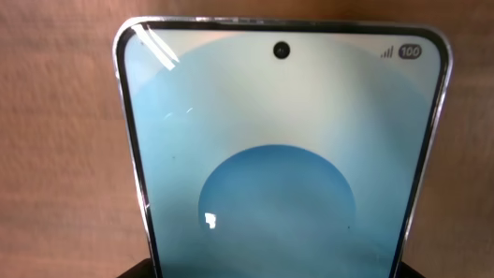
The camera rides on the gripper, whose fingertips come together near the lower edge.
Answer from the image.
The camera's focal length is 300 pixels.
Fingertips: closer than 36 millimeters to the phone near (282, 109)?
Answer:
nope
